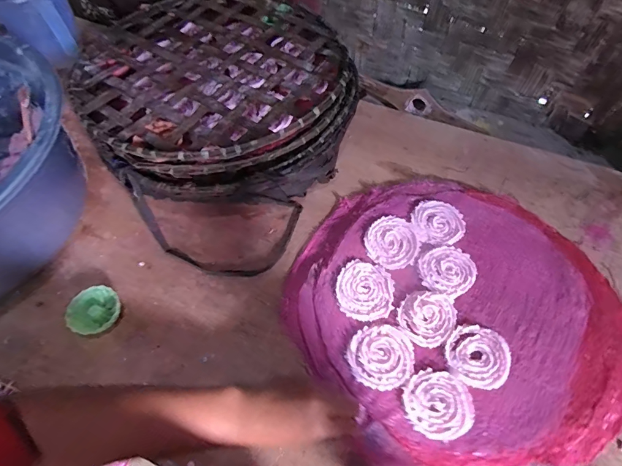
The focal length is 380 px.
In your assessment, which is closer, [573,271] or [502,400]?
[502,400]

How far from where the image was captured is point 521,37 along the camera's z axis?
2.177 feet

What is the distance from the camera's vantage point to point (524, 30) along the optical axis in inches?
25.73

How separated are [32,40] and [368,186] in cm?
65.3

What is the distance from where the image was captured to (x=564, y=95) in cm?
71.6

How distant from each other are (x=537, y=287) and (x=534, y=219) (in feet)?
0.364

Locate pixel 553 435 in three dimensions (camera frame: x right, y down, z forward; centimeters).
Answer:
(26.8, 22.3, 40.9)

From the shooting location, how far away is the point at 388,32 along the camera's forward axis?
2.558ft

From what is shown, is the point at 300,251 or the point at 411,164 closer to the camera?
the point at 300,251

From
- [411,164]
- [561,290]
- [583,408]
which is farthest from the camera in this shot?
[411,164]

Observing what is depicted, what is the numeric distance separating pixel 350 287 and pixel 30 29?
712mm

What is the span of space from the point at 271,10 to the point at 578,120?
2.094 ft

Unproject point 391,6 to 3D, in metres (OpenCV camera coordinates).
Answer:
(0.159, -0.447, 0.731)

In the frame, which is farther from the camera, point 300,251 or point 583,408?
point 300,251

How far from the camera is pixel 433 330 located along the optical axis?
1.570ft

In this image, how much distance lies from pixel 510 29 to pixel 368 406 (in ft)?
2.232

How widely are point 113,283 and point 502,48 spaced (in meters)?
0.784

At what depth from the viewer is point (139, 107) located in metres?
0.554

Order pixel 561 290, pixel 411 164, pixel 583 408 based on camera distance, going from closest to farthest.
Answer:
pixel 583 408 → pixel 561 290 → pixel 411 164

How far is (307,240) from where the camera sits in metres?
0.566

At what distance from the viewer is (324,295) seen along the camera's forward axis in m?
0.508

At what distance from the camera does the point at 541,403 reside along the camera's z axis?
0.427 m

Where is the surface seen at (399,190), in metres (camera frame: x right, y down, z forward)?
(0.142, -0.067, 0.597)
